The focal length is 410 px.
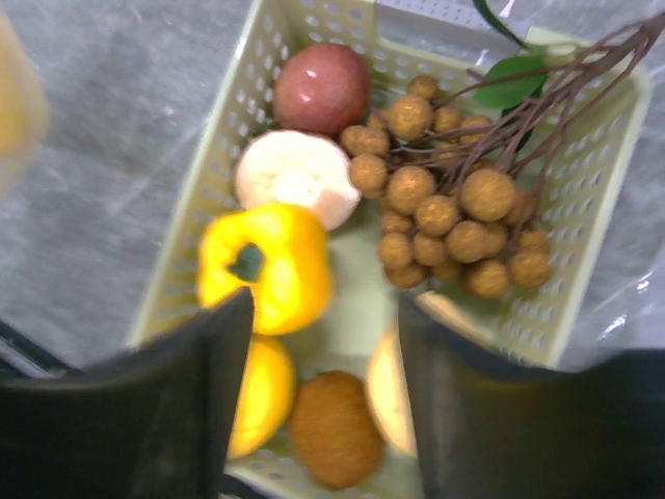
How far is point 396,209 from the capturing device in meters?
0.231

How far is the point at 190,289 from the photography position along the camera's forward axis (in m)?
0.245

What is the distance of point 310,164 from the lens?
24.9 cm

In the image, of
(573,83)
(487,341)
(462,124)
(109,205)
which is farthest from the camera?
(109,205)

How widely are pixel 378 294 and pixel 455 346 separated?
192 millimetres

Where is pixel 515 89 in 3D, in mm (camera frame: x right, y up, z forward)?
(93, 83, 216)

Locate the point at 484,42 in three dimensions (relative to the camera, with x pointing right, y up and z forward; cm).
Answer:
(10.1, 14.4, 28.5)

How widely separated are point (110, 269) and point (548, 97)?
0.317 m

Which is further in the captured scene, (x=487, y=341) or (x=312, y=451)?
(x=487, y=341)

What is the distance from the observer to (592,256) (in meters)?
0.193

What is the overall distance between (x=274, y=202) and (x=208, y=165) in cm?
4.5

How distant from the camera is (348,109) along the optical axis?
0.823 feet

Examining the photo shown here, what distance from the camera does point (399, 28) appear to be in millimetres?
294

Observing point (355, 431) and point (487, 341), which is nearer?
point (355, 431)

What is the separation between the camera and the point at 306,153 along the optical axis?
245 mm

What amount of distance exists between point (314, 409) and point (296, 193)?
0.433ft

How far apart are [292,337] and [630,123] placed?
23.3cm

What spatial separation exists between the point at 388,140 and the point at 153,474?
0.675ft

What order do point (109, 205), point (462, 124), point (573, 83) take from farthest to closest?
point (109, 205)
point (462, 124)
point (573, 83)

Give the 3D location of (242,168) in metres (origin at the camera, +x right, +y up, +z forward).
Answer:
(-0.060, 0.047, 0.250)

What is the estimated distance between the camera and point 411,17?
0.293 meters

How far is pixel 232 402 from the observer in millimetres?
114

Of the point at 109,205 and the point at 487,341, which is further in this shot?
the point at 109,205
